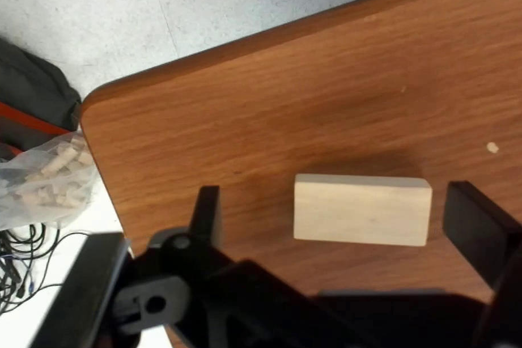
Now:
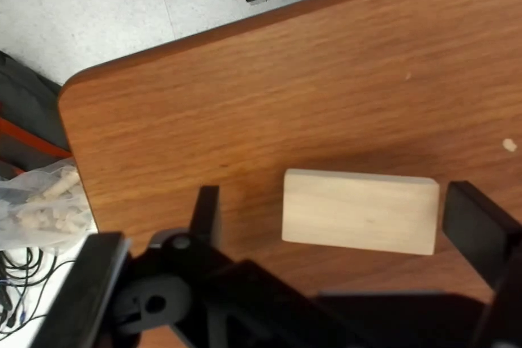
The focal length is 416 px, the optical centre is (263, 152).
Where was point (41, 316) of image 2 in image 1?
[49, 287]
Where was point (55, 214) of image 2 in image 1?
[55, 190]
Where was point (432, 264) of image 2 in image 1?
[424, 250]
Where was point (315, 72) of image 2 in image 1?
[320, 87]
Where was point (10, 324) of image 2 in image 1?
[20, 295]
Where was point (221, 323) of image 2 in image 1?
on the gripper
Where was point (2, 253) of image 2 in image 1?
[7, 230]
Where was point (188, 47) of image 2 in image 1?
[200, 66]
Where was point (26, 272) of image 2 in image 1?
[30, 245]
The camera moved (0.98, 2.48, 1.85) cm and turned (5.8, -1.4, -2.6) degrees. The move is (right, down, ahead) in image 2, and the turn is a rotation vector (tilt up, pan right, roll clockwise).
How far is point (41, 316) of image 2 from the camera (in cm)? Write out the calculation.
In image 1: (49, 287)
Lens distortion: small
With the camera's turn undone = (49, 287) rotated by (-5.8, 1.4, 2.6) degrees = (47, 323)
Disparity in y = 323 - 316 = 7 px, too small to triangulate
Depth ≈ 118.1 cm
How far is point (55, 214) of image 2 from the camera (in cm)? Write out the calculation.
In image 1: (55, 190)
Lens distortion: small
With the camera's turn undone = (55, 190) rotated by (-5.8, 1.4, 2.6) degrees = (62, 223)
Disparity in y = 223 - 214 = 9 px, too small to triangulate
Depth ≈ 102.1 cm
